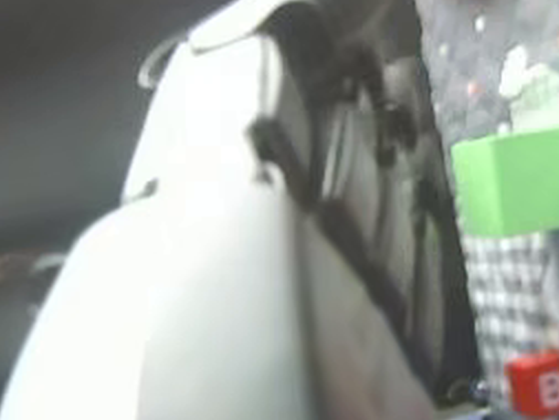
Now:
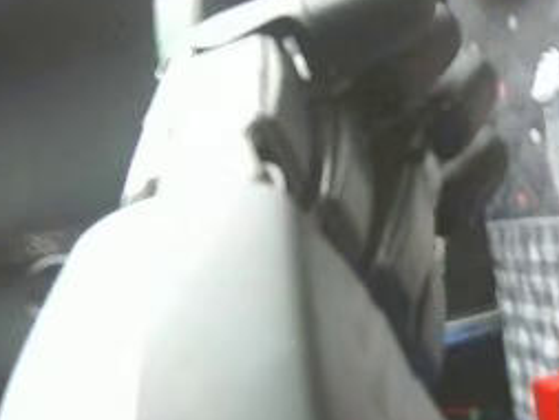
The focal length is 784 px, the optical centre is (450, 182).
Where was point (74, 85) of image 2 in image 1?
[56, 91]
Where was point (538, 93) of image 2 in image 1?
[505, 89]
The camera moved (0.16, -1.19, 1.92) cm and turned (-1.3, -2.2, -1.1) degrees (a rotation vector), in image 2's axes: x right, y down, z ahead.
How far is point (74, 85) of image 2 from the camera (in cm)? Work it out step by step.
Match in image 1: (56, 91)
Lens distortion: too large to triangulate
Depth by eye: about 43.3 cm
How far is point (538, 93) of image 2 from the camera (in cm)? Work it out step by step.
Match in image 1: (505, 89)
Lens distortion: small
Corrected for the turn = (505, 89) rotated by (1.3, 2.2, 1.1) degrees = (538, 72)
Parallax in y = 72 - 93 = -21 px
Pixels from centre = 72 - 182 = -110 px
Depth = (focal length * move down - pixels from centre * move ahead) / parallax = (784 * (-1.19) - (-110) * 1.92) / (-21) = (-932.96 - (-211.2)) / (-21) = -721.76 / (-21) = 34.4 cm
